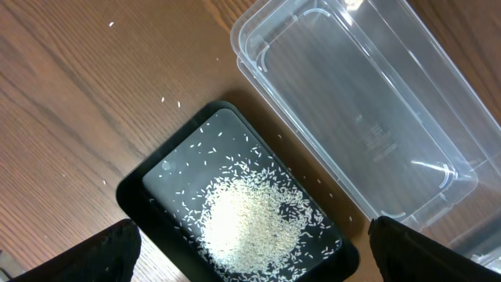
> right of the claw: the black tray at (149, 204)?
No.
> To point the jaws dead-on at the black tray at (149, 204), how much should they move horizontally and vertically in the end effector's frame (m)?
0.140 m left, 0.157 m down.
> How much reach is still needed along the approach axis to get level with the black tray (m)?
0.202 m.
